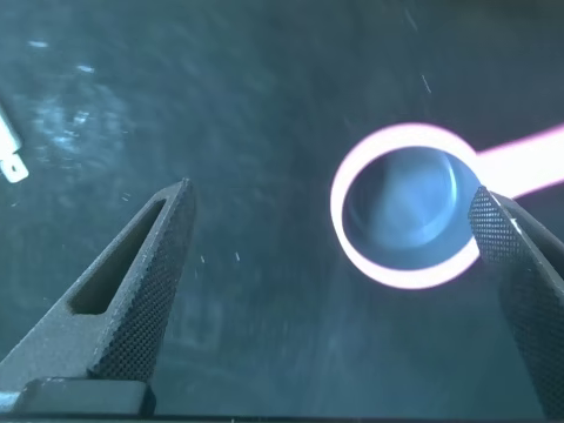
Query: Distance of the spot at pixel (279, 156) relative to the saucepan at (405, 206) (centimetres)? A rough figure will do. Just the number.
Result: 10
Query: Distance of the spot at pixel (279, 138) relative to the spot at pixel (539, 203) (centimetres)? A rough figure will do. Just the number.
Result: 18
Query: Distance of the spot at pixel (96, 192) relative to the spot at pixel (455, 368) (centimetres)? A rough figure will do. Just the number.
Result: 31
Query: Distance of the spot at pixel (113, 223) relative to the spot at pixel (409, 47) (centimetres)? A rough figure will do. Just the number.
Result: 26
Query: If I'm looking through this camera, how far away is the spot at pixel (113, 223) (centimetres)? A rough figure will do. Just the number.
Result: 31
